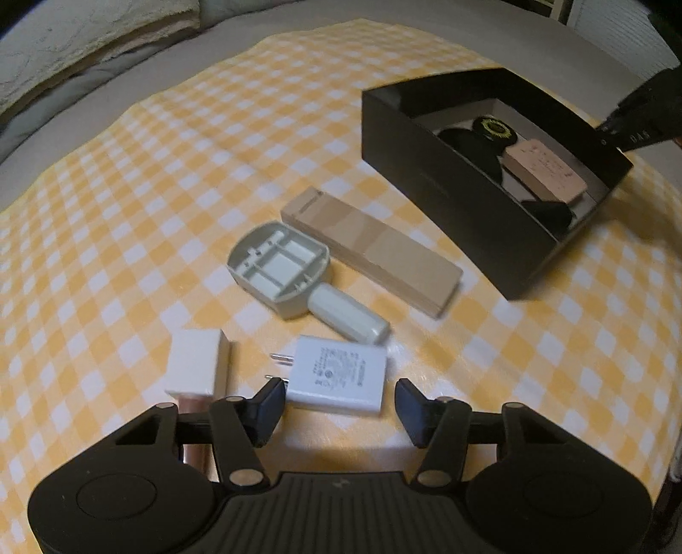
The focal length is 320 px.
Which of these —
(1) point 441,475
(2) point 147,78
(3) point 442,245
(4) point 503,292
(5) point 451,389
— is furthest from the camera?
(2) point 147,78

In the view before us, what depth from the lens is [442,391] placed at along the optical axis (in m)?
0.164

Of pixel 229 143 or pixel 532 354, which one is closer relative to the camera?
pixel 532 354

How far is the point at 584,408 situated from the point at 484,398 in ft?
0.252

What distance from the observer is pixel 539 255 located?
15.0cm

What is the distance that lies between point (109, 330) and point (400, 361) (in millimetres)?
198

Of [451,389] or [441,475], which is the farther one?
[451,389]

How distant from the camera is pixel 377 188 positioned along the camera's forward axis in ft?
0.775

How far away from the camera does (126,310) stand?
19.0 cm

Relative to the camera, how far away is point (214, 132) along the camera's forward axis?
284 mm

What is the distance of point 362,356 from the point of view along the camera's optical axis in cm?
15.5

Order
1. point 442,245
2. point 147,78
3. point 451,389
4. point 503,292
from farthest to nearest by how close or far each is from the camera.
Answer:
point 147,78, point 442,245, point 503,292, point 451,389

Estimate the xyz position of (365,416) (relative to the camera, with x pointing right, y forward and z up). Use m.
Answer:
(0.013, 0.161, -0.056)

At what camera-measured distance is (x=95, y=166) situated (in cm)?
27.3

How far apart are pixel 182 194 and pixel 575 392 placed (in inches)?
13.37

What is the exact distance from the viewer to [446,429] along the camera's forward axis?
0.269ft

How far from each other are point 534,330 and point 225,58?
0.584 metres

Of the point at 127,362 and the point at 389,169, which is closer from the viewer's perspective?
the point at 127,362

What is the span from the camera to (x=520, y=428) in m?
0.076

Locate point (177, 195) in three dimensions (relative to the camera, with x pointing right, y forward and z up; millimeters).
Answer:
(-145, 243, 103)

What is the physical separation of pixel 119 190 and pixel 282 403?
0.935 ft

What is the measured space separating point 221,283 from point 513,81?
348mm

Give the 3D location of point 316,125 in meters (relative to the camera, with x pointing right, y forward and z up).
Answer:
(-0.025, 0.276, 0.183)
